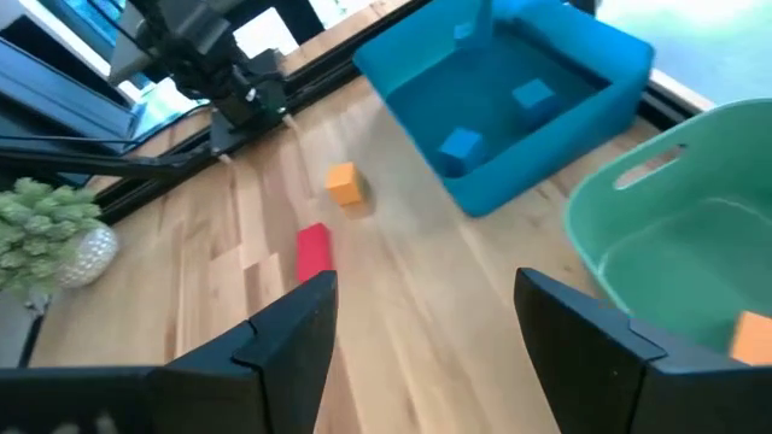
| gap fingertips the orange block at (753, 332) (inches) | 8.6 |
